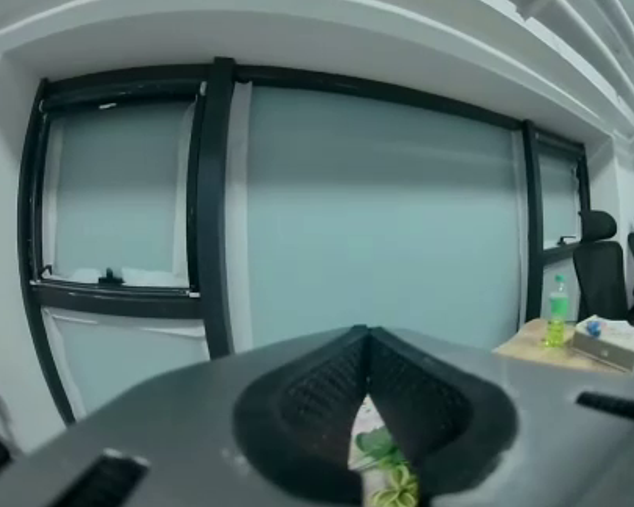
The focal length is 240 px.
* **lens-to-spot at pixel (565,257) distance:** 1173 mm
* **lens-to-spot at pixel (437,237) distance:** 1005 mm
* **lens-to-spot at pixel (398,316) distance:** 1025 mm
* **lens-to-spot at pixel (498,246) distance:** 1077 mm
